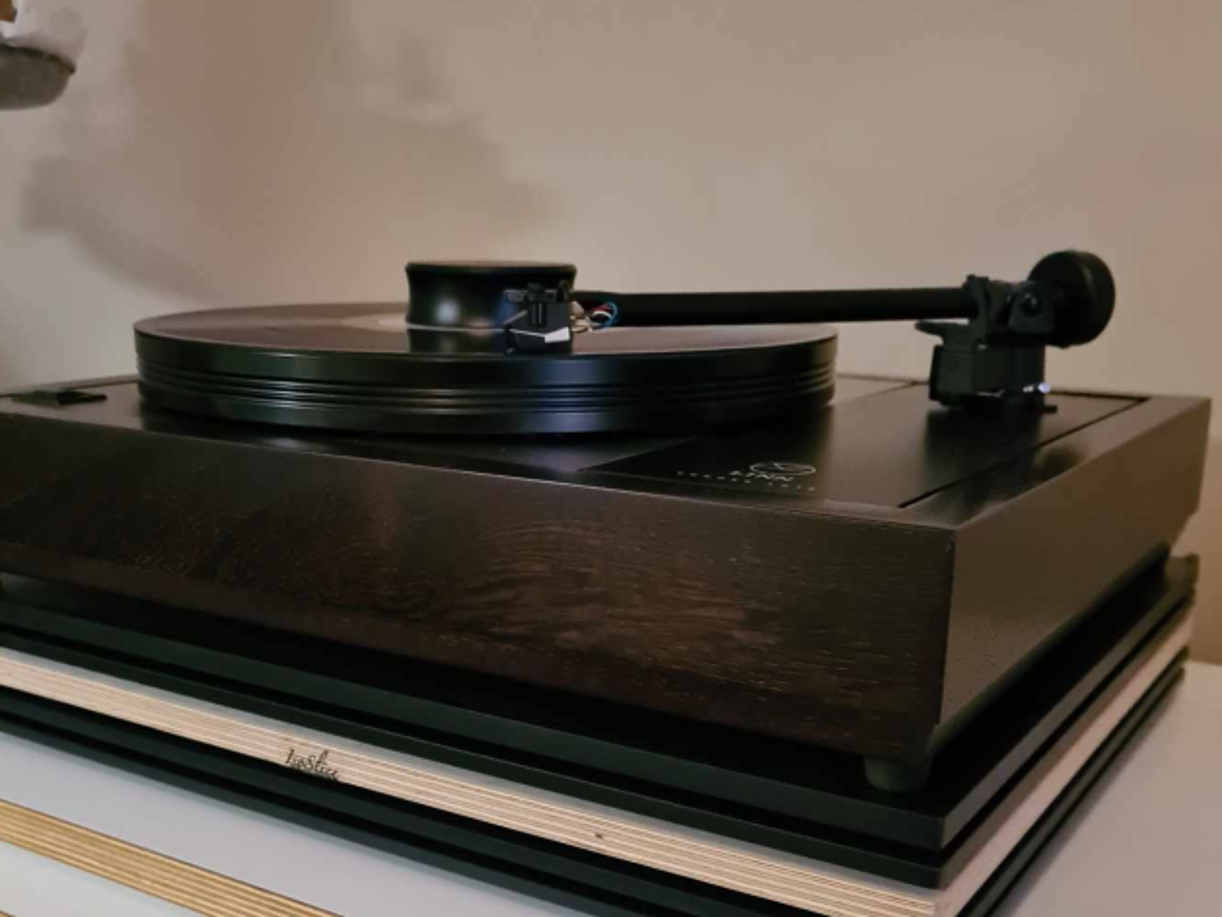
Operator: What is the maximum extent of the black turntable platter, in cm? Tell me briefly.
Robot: around 29.8 centimeters
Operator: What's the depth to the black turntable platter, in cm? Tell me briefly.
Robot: 79.2 centimeters or so.
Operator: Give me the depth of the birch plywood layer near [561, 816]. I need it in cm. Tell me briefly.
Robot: It's roughly 74.4 centimeters from the lens.
